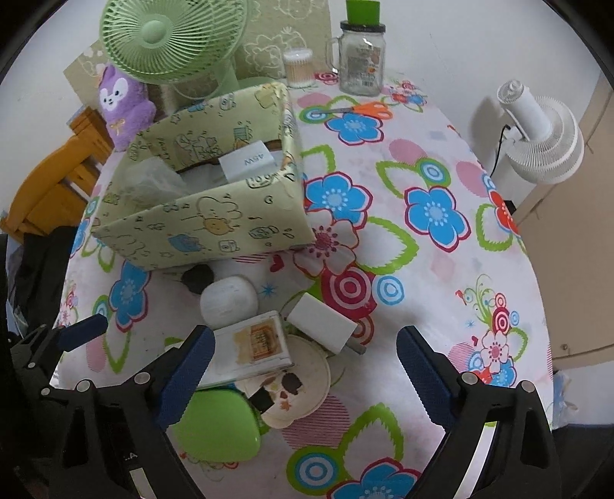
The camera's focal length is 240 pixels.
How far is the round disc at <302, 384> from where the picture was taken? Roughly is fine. ~17 cm.
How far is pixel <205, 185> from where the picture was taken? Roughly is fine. ~27 cm.
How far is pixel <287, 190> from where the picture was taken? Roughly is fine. ~15 cm.
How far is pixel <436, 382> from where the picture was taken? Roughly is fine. ~7 cm.
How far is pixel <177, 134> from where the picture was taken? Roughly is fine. ~22 cm.
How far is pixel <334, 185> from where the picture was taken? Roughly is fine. ~25 cm.
